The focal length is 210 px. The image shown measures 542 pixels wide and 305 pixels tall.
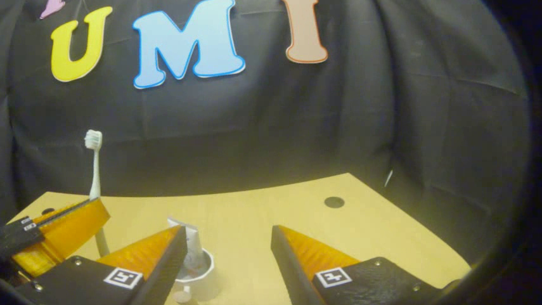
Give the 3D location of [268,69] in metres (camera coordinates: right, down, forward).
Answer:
(0.001, -0.271, 0.548)

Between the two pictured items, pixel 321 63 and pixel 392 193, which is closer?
pixel 321 63

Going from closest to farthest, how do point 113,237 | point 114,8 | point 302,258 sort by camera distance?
point 302,258 → point 113,237 → point 114,8

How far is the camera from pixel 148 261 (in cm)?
8.2

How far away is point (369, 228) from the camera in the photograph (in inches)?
15.02

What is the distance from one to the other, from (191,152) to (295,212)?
34.8 cm

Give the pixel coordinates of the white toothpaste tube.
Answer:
(190, 242)

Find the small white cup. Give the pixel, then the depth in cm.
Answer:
(198, 271), 22.3 cm

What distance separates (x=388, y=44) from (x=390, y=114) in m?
0.306

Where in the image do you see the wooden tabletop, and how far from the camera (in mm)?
[266, 207], 486 mm

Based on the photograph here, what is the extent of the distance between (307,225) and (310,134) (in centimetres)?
33.3

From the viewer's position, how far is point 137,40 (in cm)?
43.2

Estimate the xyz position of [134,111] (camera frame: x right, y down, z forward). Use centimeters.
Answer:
(-39.8, -13.4, 49.0)

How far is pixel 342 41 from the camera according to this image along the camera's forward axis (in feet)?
1.872

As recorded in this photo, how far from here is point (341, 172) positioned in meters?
0.712

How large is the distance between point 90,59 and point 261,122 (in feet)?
2.037

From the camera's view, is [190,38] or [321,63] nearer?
[190,38]

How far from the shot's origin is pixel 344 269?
79 mm

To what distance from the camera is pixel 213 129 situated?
56.3 centimetres

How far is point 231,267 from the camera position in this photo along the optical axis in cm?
29.6
